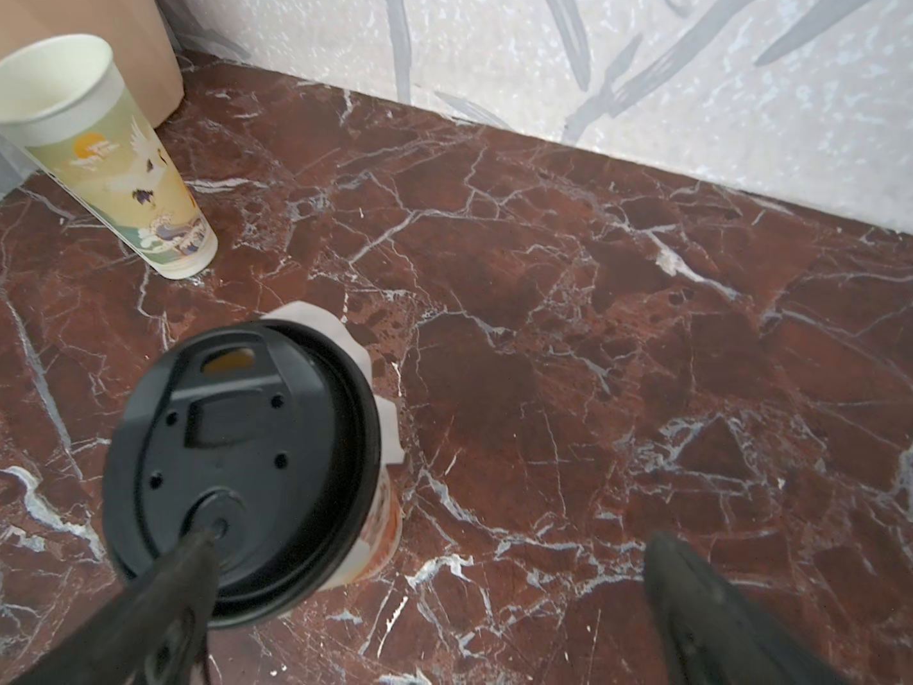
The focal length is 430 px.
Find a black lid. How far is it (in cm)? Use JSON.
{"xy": [246, 442], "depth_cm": 13.0}
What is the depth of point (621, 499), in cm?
28.0
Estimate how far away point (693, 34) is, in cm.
35.7
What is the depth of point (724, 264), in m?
0.361
